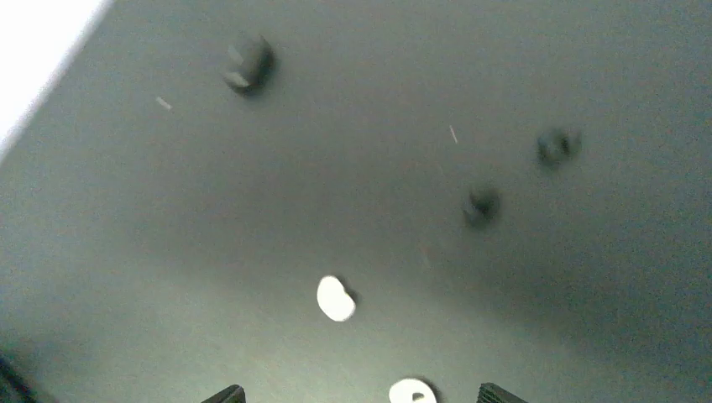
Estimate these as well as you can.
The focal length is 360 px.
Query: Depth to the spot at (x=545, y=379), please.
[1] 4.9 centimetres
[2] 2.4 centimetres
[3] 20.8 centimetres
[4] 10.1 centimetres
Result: 3
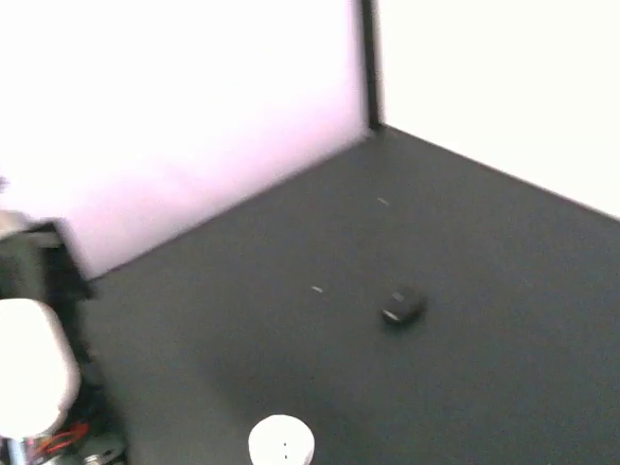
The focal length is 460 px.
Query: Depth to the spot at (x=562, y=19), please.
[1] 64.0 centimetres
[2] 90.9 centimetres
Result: 1
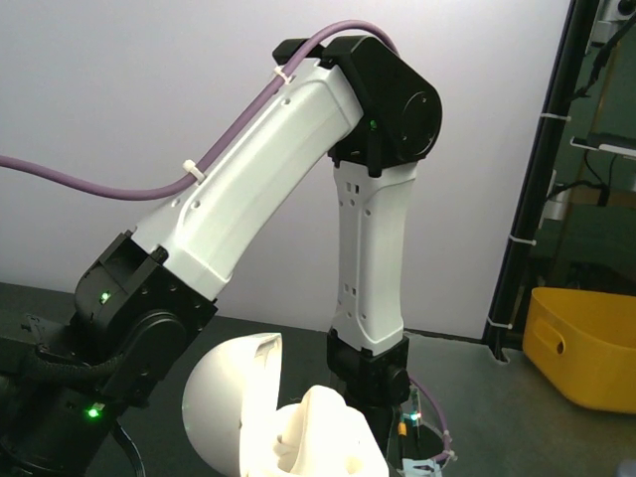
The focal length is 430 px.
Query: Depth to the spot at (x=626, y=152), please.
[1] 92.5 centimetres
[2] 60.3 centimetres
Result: 2
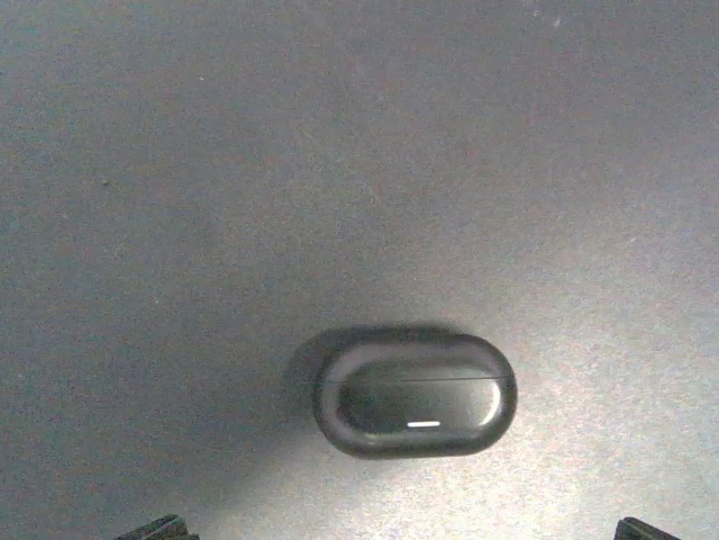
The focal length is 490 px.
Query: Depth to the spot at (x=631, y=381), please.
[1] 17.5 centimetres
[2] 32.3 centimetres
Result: 1
